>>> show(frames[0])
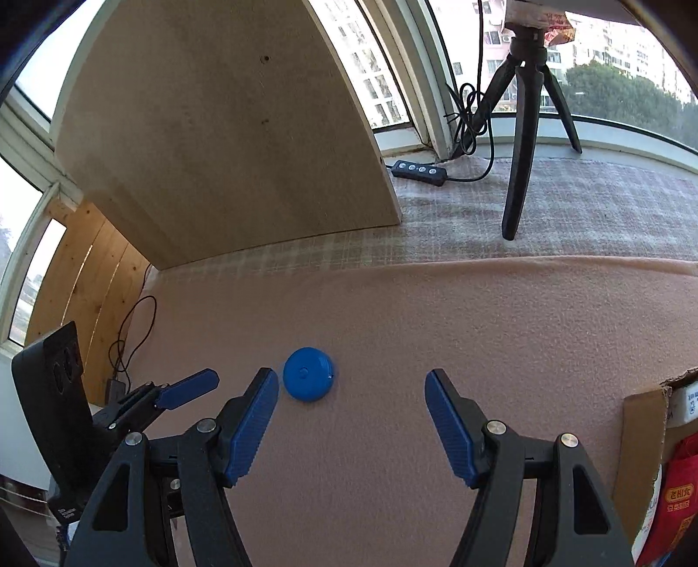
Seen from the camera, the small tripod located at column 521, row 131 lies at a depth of 15.1 centimetres.
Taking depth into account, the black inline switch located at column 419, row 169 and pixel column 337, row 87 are 15.0 centimetres apart.
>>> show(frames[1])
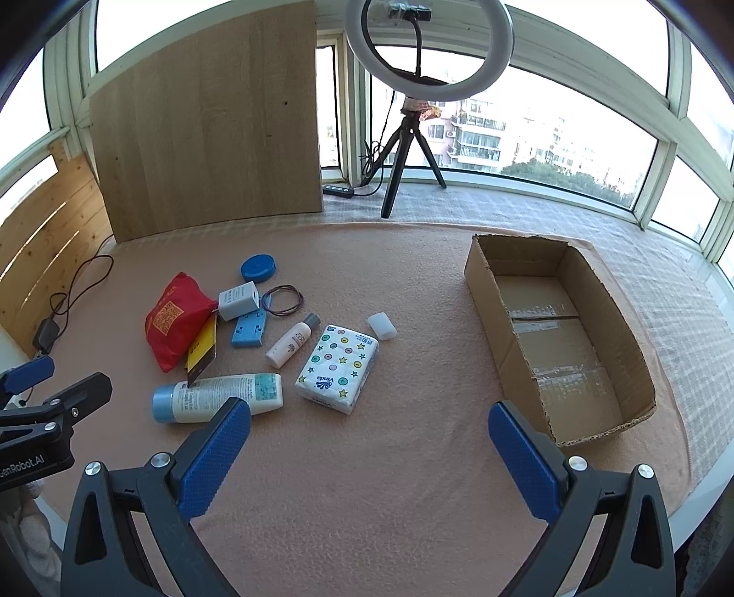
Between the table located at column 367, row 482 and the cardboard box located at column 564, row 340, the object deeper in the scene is the cardboard box.
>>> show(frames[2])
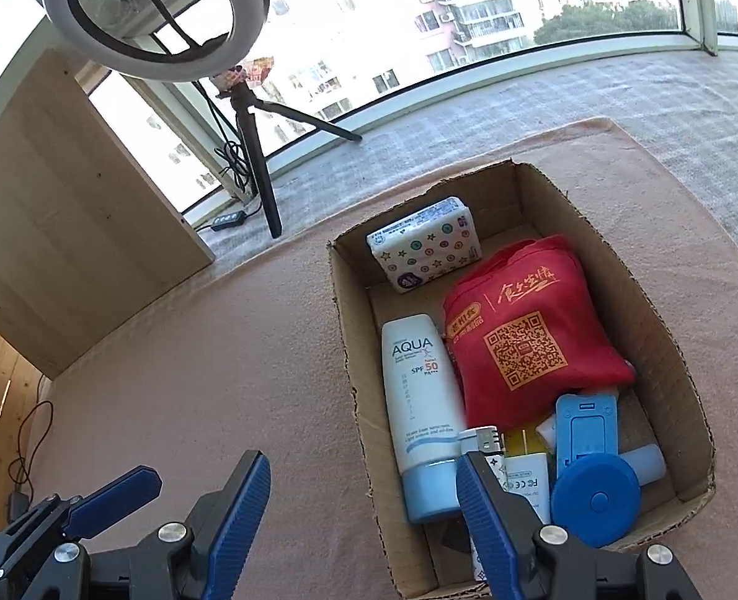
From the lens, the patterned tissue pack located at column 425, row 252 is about 27.7 centimetres away.
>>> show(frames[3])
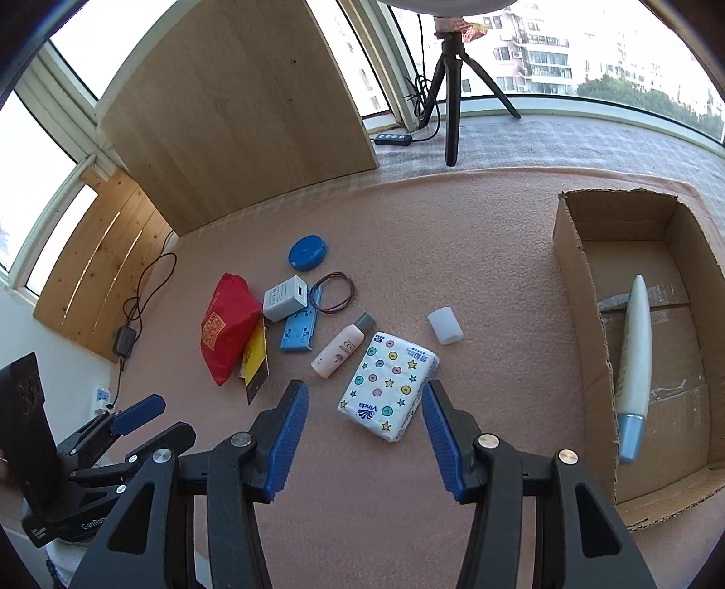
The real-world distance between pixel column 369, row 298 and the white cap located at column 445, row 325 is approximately 8.7 centimetres.
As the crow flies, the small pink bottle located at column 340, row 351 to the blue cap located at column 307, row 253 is 14.2 centimetres.
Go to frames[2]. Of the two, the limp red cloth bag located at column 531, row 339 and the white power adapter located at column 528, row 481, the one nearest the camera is the white power adapter.
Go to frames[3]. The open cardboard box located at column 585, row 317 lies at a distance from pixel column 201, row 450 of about 41.9 centimetres.
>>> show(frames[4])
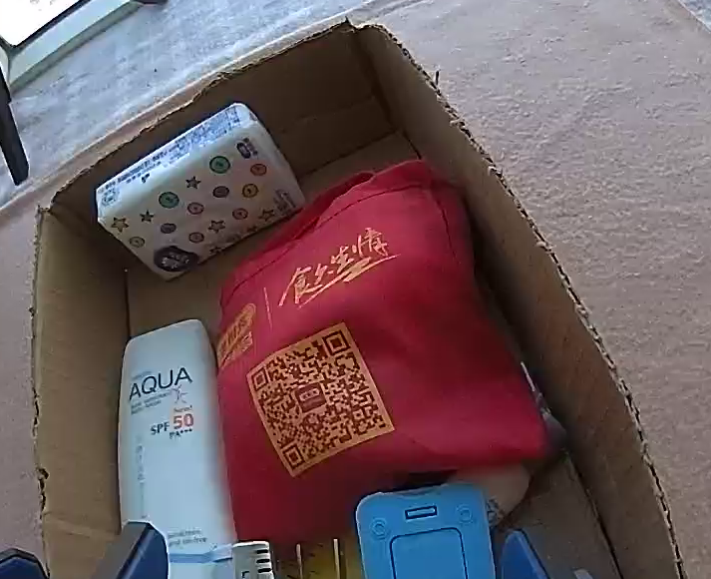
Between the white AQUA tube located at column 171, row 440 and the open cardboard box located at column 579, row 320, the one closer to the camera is the open cardboard box.
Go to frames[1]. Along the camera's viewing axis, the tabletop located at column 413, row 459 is 22.0 centimetres out.
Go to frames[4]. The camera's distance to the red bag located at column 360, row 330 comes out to 17.6 centimetres.
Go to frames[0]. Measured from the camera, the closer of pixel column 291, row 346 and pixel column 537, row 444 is pixel column 537, row 444.
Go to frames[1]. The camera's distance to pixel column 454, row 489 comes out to 20.1 centimetres.
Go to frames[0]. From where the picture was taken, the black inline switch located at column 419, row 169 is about 28.0 centimetres away.
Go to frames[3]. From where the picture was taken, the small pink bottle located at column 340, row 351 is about 24.8 centimetres away.
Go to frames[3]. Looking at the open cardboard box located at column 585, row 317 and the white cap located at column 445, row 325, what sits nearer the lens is the open cardboard box.
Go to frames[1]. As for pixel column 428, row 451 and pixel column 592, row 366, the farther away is pixel column 592, row 366.
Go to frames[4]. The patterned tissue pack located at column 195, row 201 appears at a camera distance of 24.3 centimetres.
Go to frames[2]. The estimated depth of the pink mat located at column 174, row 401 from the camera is 37.8 centimetres.
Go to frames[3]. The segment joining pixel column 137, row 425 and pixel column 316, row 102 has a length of 43.5 centimetres.
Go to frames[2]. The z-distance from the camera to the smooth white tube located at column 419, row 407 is 21.7 centimetres.
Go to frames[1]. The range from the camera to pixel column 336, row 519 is 18.7 centimetres.
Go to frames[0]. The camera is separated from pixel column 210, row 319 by 34.6 centimetres.
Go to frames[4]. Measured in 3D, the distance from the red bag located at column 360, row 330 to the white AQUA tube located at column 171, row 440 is 8.3 centimetres.
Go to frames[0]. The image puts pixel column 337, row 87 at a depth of 16.0 centimetres.
